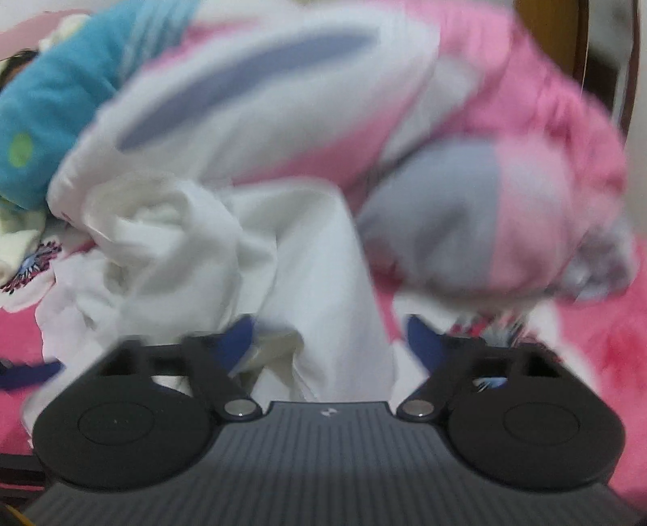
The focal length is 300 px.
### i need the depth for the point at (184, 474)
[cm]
3.7 centimetres

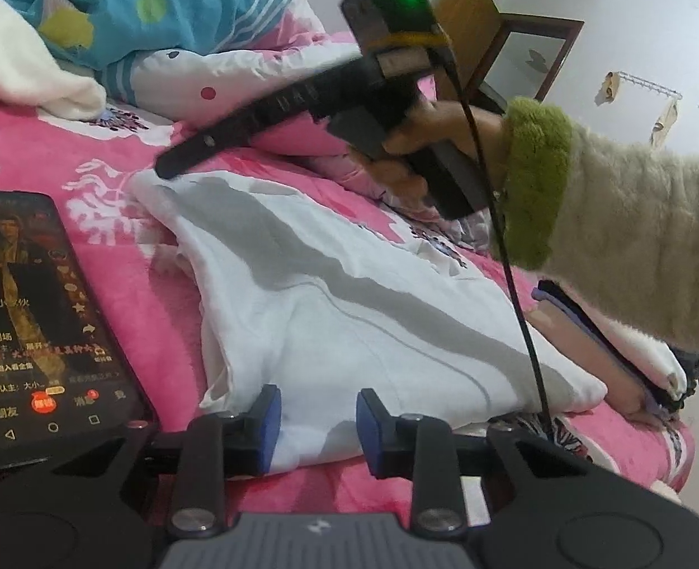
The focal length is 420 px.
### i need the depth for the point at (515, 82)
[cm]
301.4 centimetres

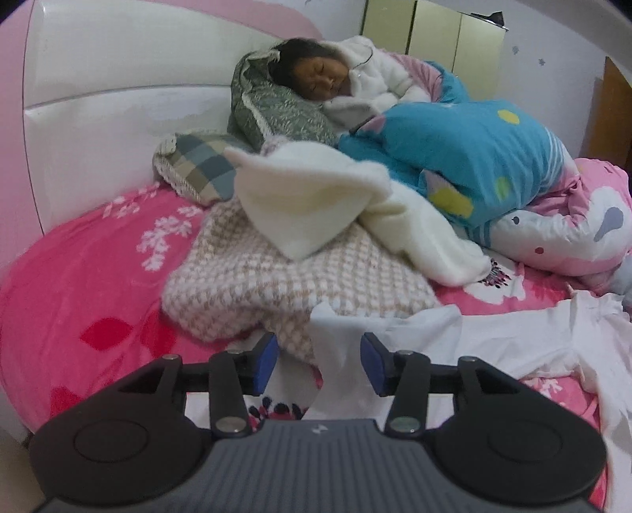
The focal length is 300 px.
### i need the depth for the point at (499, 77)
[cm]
187.3 centimetres

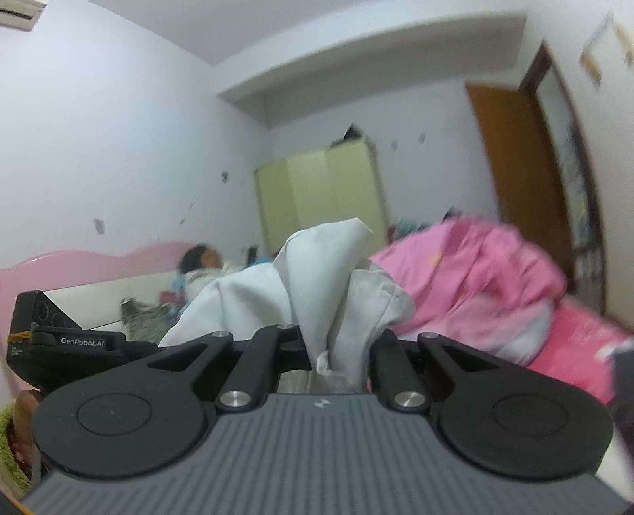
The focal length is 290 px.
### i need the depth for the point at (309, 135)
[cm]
308.6 centimetres

